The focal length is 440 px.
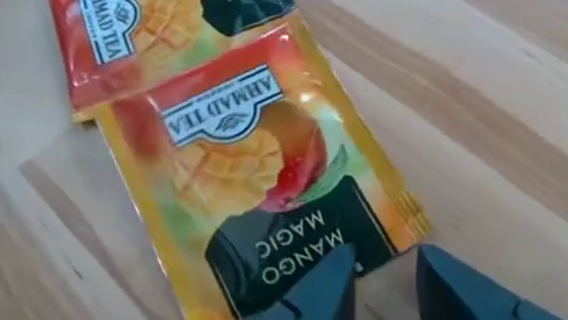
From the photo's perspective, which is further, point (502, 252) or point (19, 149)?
point (19, 149)

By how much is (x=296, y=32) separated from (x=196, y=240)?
0.237 feet

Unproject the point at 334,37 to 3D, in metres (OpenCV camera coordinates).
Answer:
(0.017, -0.039, 0.141)

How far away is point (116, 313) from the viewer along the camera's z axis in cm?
11.5

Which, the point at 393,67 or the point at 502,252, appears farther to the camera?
the point at 393,67

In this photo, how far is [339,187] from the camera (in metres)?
0.117

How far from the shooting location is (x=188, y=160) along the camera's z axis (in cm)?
12.9

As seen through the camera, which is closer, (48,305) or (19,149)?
(48,305)

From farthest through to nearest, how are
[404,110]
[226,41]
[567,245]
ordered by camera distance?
[226,41], [404,110], [567,245]

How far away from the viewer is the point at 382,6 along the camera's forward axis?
144 millimetres

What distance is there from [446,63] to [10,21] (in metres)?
0.147

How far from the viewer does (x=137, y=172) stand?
5.13 inches

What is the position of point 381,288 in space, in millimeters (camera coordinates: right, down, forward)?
(24, 31, 104)

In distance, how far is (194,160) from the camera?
0.423 ft

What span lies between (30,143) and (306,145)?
83mm

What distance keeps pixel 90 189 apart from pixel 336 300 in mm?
88

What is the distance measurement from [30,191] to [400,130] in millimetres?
106

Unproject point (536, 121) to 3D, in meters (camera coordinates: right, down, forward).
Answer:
(0.071, -0.011, 0.116)

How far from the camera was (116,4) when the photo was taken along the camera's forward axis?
0.160 metres

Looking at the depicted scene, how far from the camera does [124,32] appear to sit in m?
0.154

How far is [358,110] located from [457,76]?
32mm

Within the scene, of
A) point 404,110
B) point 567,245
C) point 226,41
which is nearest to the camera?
point 567,245

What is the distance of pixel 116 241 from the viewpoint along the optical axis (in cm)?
12.4
